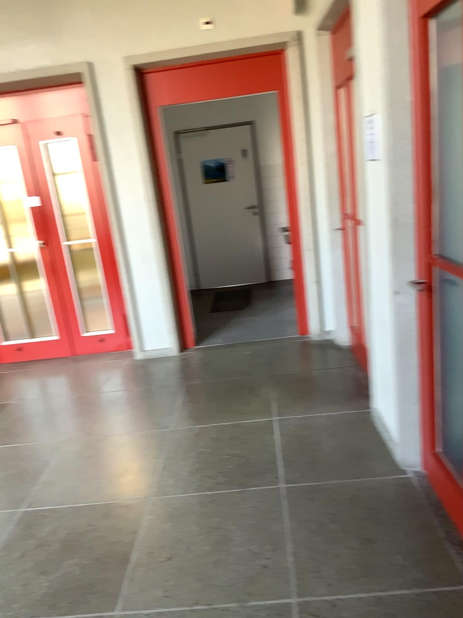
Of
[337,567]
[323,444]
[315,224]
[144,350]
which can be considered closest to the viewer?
[337,567]

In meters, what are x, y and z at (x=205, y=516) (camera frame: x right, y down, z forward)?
(-0.12, 1.00, 2.38)

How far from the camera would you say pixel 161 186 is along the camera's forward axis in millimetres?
4324

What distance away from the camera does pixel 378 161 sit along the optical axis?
2381mm

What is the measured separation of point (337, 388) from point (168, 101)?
8.52 ft

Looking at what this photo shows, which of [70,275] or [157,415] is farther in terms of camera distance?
[70,275]

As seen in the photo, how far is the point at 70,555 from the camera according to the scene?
225 cm

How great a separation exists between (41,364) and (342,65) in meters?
3.59

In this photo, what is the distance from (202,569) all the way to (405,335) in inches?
55.4

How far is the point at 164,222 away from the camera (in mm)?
4395

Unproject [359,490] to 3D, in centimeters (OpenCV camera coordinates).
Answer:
(61, 89, 244)

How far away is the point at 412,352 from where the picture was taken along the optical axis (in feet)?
8.09

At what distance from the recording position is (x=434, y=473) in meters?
2.37

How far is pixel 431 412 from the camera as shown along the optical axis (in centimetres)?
233

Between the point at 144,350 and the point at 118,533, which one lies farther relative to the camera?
the point at 144,350

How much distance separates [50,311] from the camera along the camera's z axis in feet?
15.8

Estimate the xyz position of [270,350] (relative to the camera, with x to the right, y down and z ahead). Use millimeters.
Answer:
(339, 409, 4371)

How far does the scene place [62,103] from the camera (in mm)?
4281

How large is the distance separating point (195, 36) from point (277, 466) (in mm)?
3162

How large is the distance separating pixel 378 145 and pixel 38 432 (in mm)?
2748

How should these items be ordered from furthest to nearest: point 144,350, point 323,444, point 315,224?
point 144,350 > point 315,224 > point 323,444

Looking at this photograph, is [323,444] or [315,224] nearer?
[323,444]

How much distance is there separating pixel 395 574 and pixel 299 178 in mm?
3027
